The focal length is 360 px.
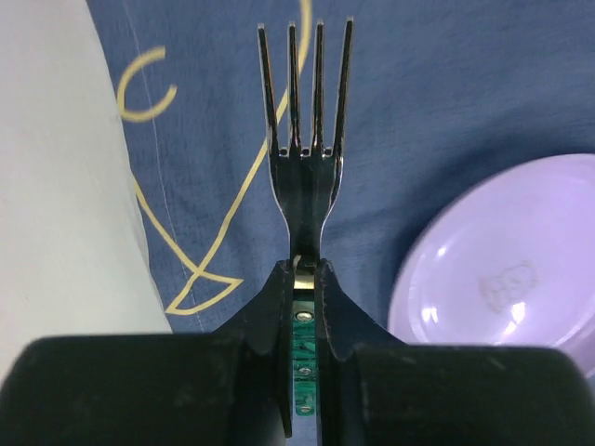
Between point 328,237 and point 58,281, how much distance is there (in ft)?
0.55

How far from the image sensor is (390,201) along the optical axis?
222 mm

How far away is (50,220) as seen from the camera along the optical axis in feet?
0.68

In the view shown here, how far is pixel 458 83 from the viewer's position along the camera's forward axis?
19.9 centimetres

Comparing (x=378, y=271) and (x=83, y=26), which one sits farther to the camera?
(x=378, y=271)

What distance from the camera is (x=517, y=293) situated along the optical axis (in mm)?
262

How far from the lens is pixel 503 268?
251 millimetres

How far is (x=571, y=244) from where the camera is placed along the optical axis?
248 millimetres

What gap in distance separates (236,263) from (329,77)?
12.0 cm

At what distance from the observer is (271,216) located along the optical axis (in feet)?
0.71

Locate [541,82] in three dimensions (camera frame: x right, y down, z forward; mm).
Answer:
(136, -80, 204)

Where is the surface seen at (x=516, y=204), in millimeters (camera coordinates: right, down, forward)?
(136, -12, 229)

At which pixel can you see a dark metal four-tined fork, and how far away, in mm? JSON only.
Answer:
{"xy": [308, 190], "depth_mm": 121}

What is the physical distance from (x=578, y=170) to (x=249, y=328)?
0.742 ft

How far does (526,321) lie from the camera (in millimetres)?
273

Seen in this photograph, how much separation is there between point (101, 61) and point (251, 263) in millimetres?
134

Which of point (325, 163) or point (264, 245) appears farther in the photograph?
point (264, 245)

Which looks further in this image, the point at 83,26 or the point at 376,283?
the point at 376,283
